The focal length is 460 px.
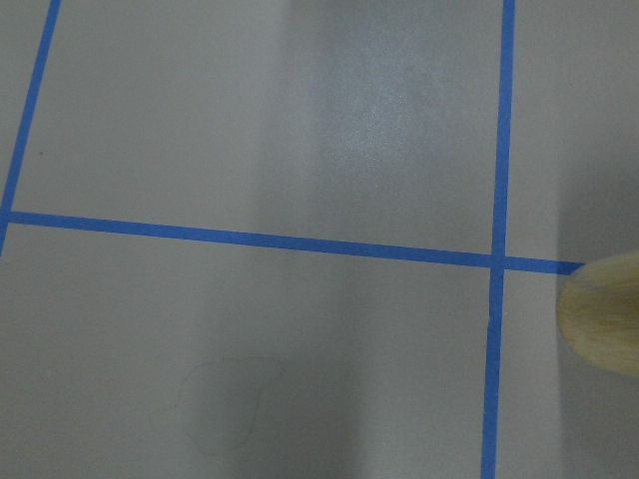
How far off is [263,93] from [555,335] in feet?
0.967

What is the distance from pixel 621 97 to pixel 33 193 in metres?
0.482

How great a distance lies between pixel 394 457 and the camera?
329 mm

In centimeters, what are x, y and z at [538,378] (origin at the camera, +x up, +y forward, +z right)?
(-10.1, 33.1, 15.6)

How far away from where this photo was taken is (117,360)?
355 mm

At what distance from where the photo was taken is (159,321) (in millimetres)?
358

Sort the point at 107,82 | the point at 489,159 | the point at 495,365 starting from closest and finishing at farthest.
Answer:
the point at 495,365 → the point at 489,159 → the point at 107,82

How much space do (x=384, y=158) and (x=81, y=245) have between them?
25.5cm

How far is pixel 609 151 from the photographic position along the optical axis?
0.354 meters

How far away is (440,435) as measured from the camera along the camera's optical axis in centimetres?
32.9

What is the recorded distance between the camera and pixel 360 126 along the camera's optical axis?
0.373 m

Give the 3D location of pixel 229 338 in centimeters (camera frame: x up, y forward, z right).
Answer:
(-7.7, 35.2, -7.0)

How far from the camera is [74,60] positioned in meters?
0.403

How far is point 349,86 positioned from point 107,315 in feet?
0.877

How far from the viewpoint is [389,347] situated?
0.342 m

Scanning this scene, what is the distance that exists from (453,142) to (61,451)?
38.3 cm

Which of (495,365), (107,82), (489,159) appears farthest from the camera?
(107,82)

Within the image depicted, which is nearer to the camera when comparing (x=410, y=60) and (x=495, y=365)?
(x=495, y=365)

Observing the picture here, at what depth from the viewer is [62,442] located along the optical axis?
1.139 ft

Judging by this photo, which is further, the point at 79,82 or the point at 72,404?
the point at 79,82

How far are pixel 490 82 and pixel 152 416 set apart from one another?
1.215 feet

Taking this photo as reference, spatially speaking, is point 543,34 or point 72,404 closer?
point 72,404

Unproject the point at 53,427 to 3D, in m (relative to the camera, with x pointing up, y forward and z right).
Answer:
(-0.144, 0.350, -0.203)
